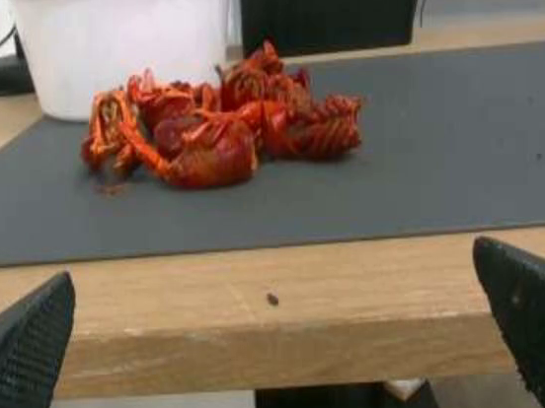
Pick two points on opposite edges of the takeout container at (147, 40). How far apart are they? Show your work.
Physical size ≈ 18.4 cm
Opposite edges: (26, 54), (227, 32)
Size in pixels = sqrt((227 - 26)^2 + (54 - 32)^2) = 202 px
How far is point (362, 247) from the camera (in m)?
0.211
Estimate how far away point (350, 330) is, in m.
0.173
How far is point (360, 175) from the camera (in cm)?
27.7
